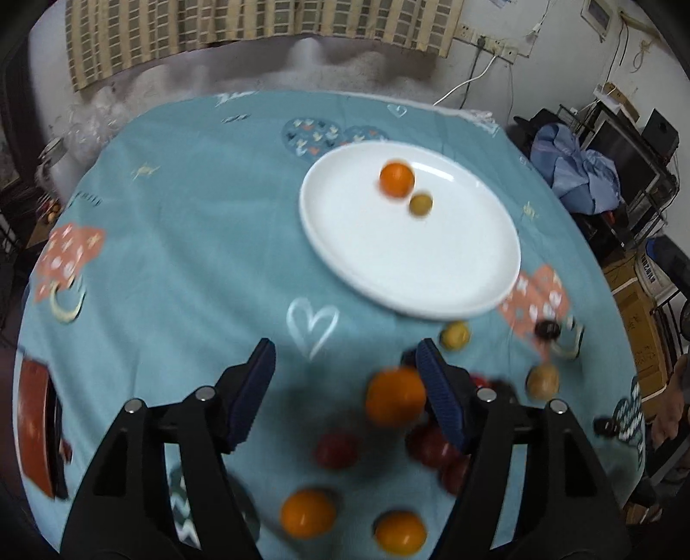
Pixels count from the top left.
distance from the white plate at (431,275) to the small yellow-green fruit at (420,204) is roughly 85 millimetres
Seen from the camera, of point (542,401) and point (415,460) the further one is point (542,401).
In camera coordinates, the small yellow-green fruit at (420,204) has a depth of 285 millimetres.
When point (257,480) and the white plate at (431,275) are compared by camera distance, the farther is the white plate at (431,275).
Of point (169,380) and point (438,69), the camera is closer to point (169,380).
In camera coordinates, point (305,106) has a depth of 416 millimetres.
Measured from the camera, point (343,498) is 145 millimetres away.
